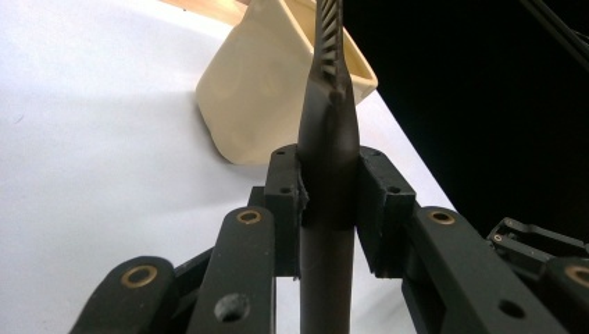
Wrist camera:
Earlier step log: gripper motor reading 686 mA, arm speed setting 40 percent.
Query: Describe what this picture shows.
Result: A black robotic gripper holds a long dark utensil-like object upright over a white surface, with a cream-colored container behind it.
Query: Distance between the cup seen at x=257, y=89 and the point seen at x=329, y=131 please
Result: 11.6 centimeters
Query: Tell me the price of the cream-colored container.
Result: Can't tell from the photo.
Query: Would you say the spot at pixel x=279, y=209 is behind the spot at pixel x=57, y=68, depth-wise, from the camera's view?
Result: no
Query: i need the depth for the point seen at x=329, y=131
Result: 9.2 centimeters
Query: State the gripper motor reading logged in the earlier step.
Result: 686 mA
